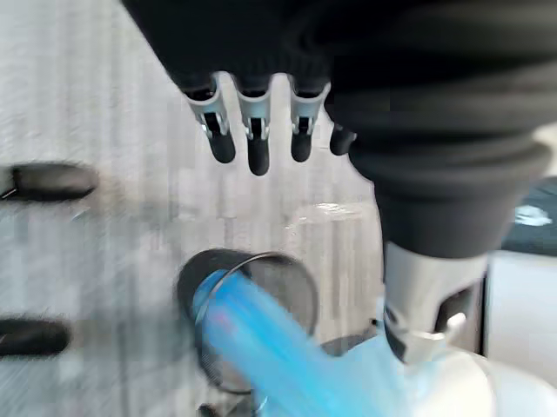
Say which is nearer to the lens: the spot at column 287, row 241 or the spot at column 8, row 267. spot at column 8, row 267
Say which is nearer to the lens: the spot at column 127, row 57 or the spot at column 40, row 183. spot at column 40, row 183
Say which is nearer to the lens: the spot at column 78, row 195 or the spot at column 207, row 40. spot at column 207, row 40
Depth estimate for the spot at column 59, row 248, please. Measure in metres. 0.460
